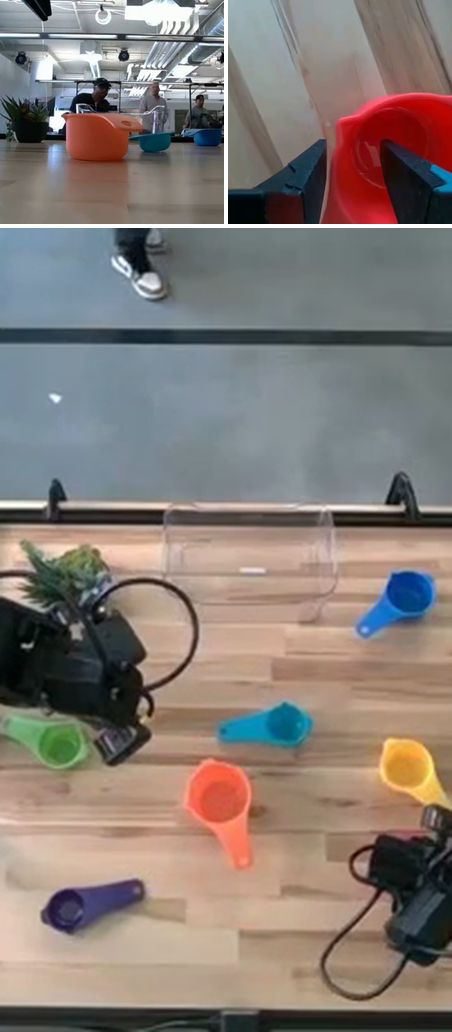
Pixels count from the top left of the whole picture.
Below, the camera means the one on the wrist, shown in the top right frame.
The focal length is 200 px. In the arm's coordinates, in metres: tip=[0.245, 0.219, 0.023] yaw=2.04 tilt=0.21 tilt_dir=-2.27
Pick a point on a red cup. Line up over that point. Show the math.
Red cup: pixel (426, 143)
Going straight down, the gripper lands at: (356, 133)
Offset right in the image ≈ 0.047 m
Offset up in the image ≈ -0.006 m
Image right, in the arm's axes = (cos(yaw), sin(yaw)) = (cos(2.04), sin(2.04)) = (-0.452, 0.892)
Image up, in the arm's axes = (-sin(yaw), cos(yaw)) = (-0.892, -0.452)
Move = offset right × image right + offset up × image up = 0.047 × (-0.452, 0.892) + (-0.006) × (-0.892, -0.452) = (-0.016, 0.045) m
New position = tip + move = (0.245, 0.219) + (-0.016, 0.045) = (0.229, 0.264) m
Length of the move = √((-0.016)² + 0.045²) = 0.048 m
Already lined up (within 0.02 m)? 0.048 ≥ 0.02, so no
